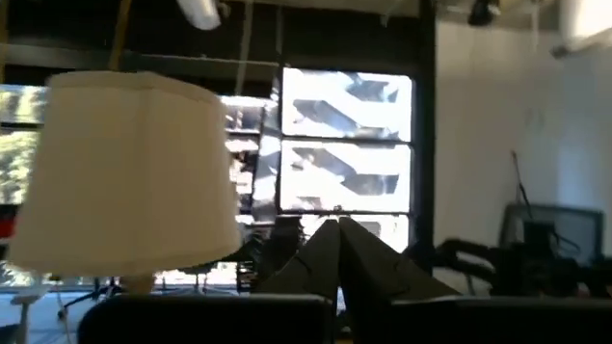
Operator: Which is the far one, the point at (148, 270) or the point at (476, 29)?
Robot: the point at (476, 29)
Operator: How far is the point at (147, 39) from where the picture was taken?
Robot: 8.4 feet
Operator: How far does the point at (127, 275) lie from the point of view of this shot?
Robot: 1.0 feet
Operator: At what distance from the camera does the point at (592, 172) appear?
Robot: 7.4 feet
